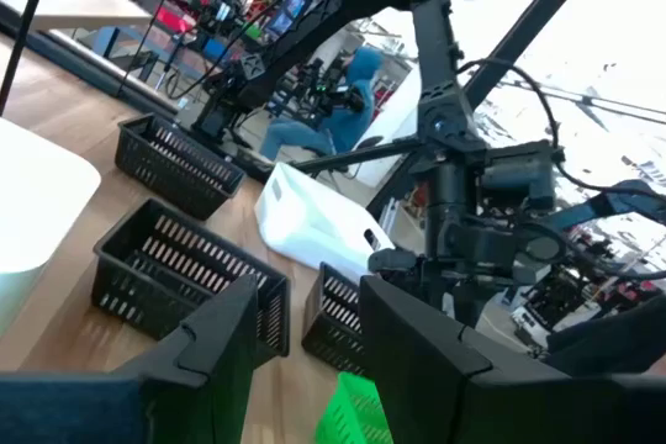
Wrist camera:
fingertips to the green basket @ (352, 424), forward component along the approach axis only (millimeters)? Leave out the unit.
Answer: 119
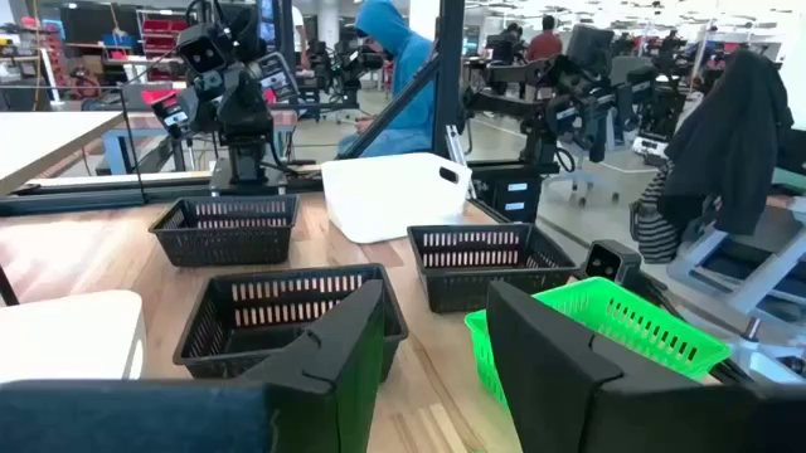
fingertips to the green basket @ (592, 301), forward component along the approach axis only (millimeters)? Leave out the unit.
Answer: 221
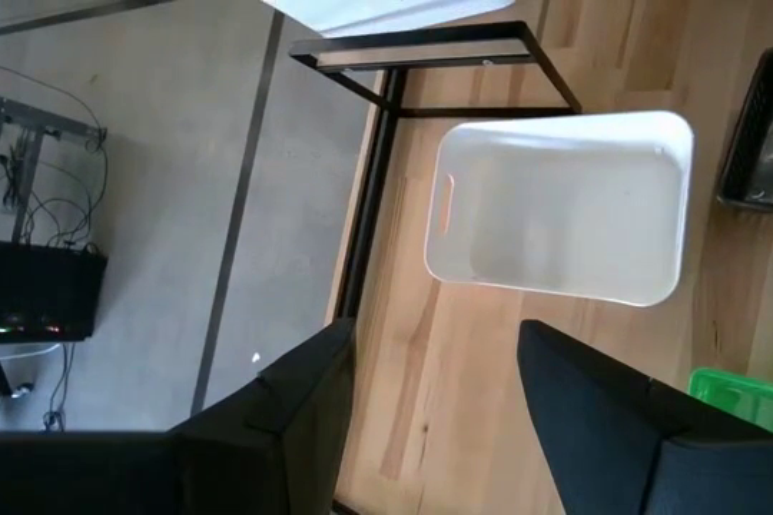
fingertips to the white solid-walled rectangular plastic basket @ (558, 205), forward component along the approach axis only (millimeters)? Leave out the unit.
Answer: 327
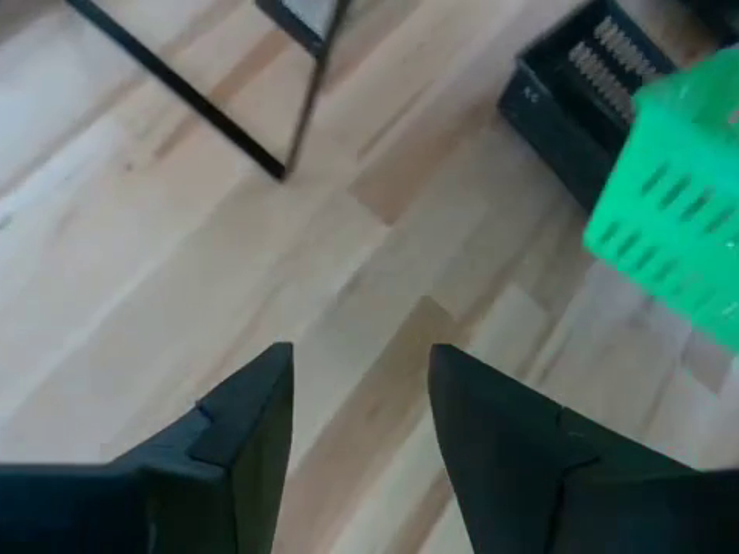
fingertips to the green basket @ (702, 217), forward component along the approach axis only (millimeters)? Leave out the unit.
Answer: 63
